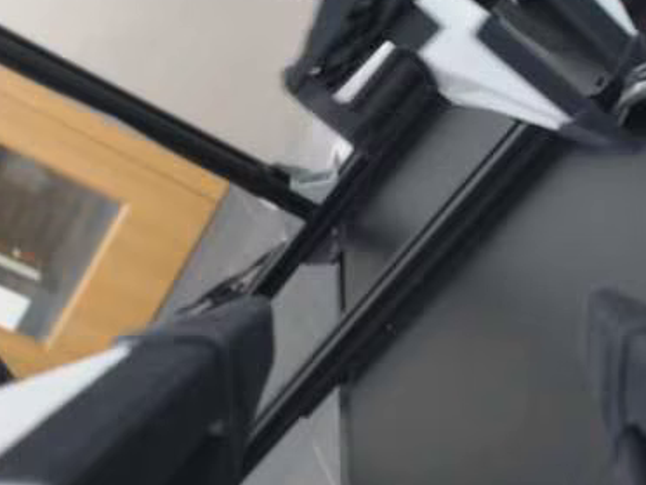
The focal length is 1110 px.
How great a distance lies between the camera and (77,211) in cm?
435.9

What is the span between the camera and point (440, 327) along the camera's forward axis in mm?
648

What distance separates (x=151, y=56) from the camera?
2.822ft

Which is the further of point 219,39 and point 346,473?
point 219,39

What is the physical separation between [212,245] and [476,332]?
3550 mm

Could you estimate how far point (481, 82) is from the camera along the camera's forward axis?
0.392 meters

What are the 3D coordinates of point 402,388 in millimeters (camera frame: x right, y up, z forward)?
(47, -87, 657)

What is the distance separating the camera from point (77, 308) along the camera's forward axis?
4.329 meters

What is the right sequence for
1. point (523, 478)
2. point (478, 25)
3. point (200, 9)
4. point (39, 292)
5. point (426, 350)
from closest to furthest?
point (478, 25)
point (523, 478)
point (426, 350)
point (200, 9)
point (39, 292)

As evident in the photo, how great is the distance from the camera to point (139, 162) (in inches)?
160.95

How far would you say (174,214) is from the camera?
4214mm

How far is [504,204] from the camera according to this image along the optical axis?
647 mm

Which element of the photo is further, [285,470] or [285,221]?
[285,221]

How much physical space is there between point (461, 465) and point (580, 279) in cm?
11.3

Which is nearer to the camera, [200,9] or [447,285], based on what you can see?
[447,285]

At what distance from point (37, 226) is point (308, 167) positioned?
3641 millimetres

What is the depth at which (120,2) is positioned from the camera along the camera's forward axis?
0.844 meters

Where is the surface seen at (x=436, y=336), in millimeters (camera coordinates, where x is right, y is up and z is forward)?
(67, -55, 648)

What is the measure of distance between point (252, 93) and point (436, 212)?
0.256 metres

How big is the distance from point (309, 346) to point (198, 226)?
3463 millimetres

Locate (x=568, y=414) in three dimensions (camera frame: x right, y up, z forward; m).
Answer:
(0.111, -0.078, 0.492)

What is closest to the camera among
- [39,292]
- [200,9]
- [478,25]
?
[478,25]

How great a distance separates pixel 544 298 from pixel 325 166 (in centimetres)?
38.6
